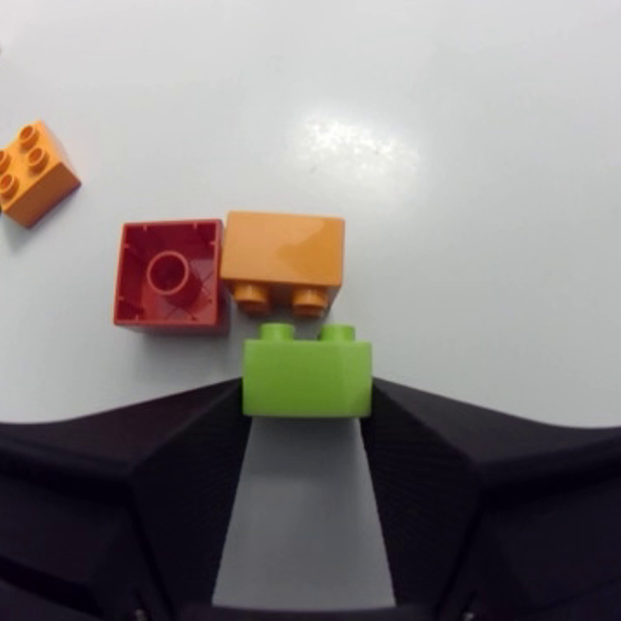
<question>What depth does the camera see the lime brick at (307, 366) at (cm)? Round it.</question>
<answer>About 10 cm.</answer>
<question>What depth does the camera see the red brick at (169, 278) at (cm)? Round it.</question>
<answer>About 12 cm.</answer>
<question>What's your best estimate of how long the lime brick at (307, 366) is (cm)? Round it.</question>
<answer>About 3 cm.</answer>
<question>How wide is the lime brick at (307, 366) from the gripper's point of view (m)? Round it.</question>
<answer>About 0.02 m.</answer>
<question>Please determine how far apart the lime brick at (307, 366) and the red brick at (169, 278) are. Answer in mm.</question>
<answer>About 52 mm.</answer>
